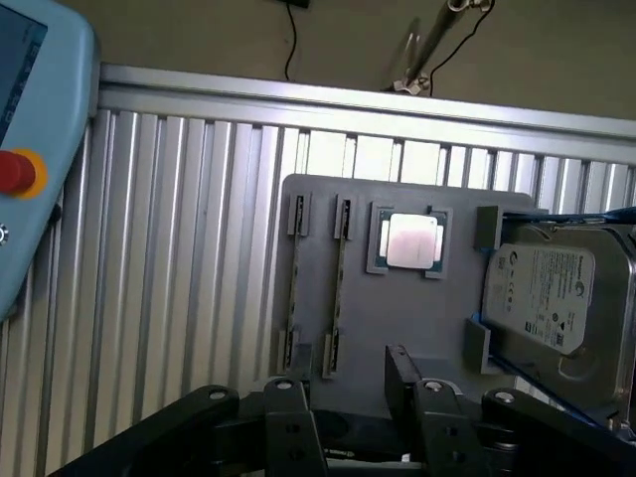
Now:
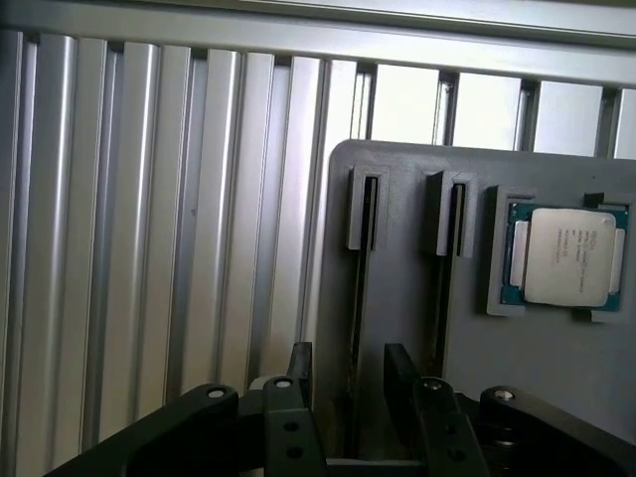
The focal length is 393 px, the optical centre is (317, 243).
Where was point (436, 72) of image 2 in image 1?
[344, 134]
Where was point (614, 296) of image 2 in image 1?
[437, 263]
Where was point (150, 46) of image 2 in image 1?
[181, 118]
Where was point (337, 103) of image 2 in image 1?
[287, 153]
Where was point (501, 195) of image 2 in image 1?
[374, 206]
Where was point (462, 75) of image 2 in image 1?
[359, 136]
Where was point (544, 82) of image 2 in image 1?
[406, 141]
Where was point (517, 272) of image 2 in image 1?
[383, 249]
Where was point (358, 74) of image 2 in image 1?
[301, 134]
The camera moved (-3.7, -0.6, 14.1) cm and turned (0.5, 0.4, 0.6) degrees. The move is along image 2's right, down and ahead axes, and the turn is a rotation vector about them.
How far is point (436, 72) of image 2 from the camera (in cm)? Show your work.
In image 1: (344, 134)
Lens distortion: small
Without the rotation = (344, 134) rotated by (-0.5, -0.4, -0.6) degrees = (340, 137)
Shift in x = 340 - 436 = -96 px
Pixels from centre = 340 - 317 = 23 px
Depth = (focal length × move right - pixels from centre × move ahead) / shift = (393 × (-3.7) - 23 × 14.1) / (-96) = (-1454.1 - 324.3) / (-96) = -1778.4 / (-96) = 18.5 cm
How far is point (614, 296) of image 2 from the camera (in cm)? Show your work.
In image 1: (437, 263)
Lens distortion: small
Without the rotation = (437, 263) rotated by (-0.5, -0.4, -0.6) degrees = (434, 265)
Shift in x = 434 - 614 = -180 px
Pixels from centre = 434 - 317 = 117 px
Depth = (focal length × move right - pixels from centre × move ahead) / shift = (393 × (-3.7) - 117 × 14.1) / (-180) = (-1454.1 - 1649.7) / (-180) = -3103.8 / (-180) = 17.2 cm
